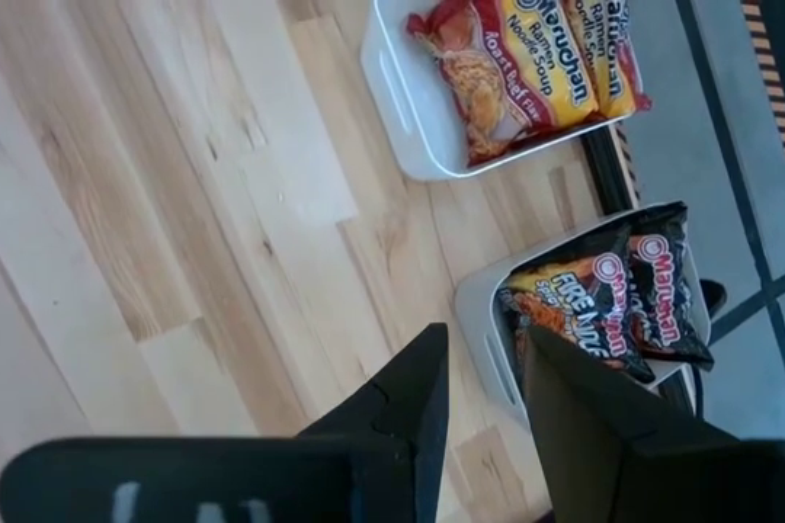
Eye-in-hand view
Is the grey bin at (481,311) still farther away than 0.3 m along the line the tool tip is pointing?
[a] Yes
[b] No
Answer:
b
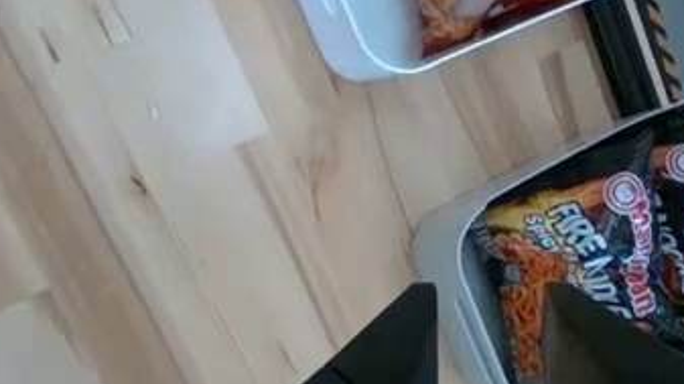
Is the grey bin at (463,289) still farther away than 0.1 m along the line the tool tip is pointing?
[a] Yes
[b] No
Answer:
a
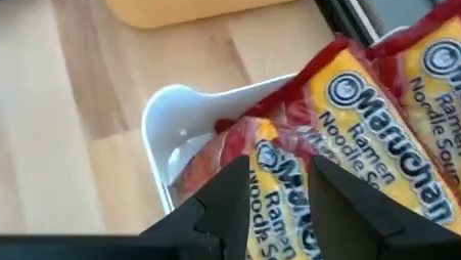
Is the white bin at (169,127) still farther away than 0.2 m along the line the tool tip is pointing?
[a] Yes
[b] No
Answer:
b
